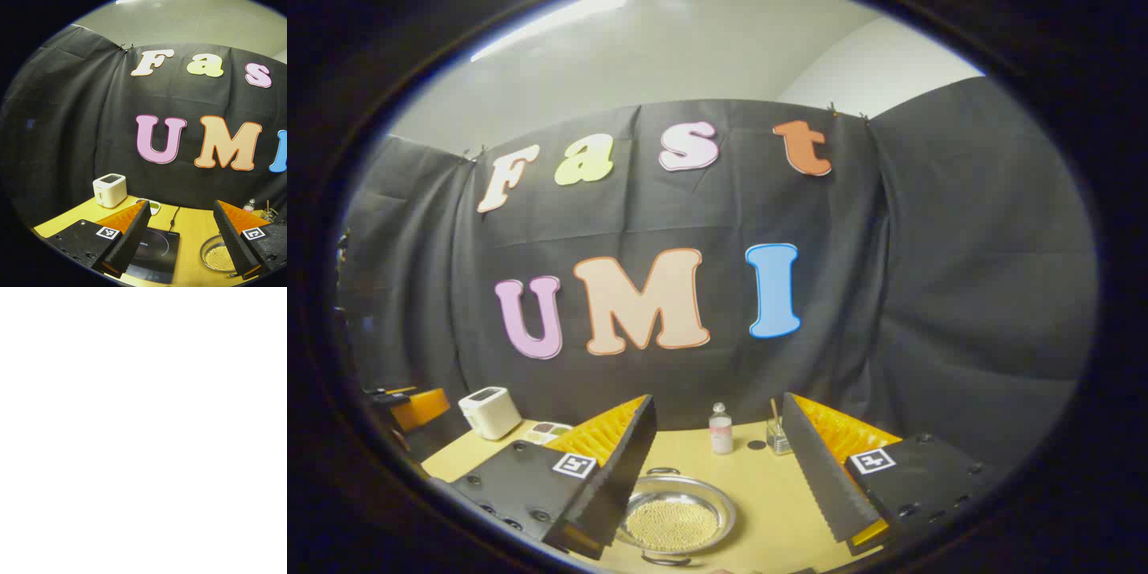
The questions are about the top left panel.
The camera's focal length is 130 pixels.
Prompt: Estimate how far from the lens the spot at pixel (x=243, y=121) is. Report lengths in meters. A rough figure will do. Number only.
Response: 0.57

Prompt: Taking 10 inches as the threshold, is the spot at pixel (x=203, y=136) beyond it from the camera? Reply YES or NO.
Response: YES

